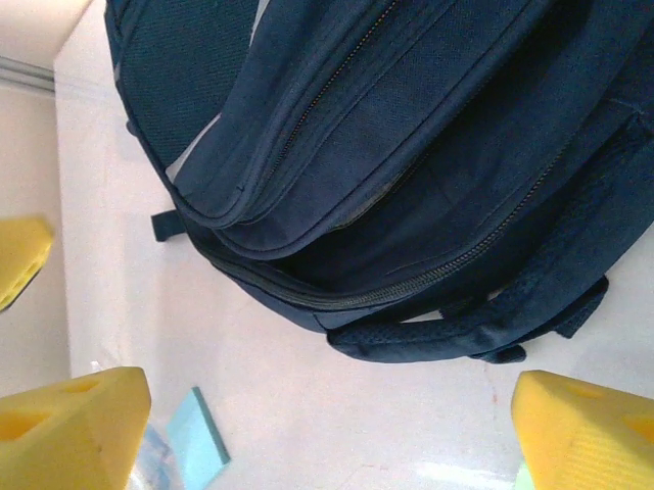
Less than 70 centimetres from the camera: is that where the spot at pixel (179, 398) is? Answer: yes
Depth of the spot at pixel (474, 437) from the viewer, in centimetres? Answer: 20.5 centimetres
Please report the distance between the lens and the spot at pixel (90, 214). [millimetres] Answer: 575 millimetres
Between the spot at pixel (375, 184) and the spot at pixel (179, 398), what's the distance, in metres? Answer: 0.347 metres
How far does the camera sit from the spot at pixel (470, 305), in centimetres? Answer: 17.7 centimetres
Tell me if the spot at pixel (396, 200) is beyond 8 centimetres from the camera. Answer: yes
